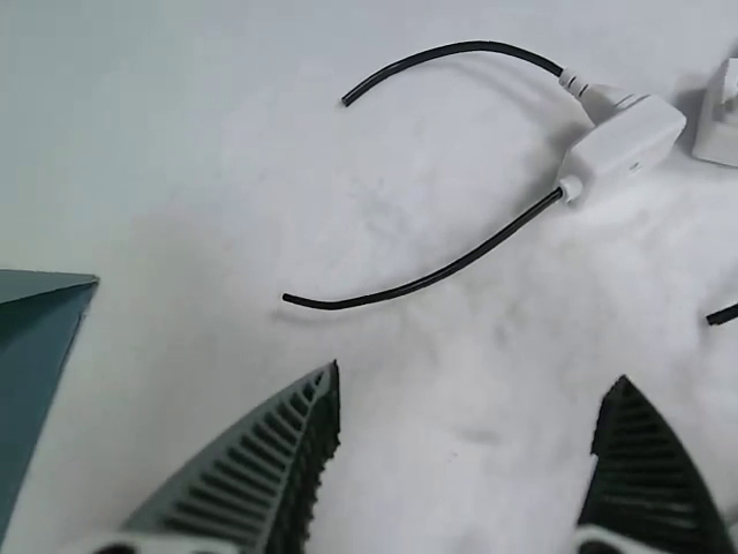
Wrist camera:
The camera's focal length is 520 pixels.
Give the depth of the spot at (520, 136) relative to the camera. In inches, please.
9.0 inches
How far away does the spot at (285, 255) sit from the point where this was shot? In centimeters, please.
21.4 centimeters
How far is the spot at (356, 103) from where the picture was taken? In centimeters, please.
24.1 centimeters
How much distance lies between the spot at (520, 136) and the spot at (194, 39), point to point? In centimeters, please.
16.7 centimeters
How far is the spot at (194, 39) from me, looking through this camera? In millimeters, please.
264 millimeters
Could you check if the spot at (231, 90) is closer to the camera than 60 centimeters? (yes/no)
yes
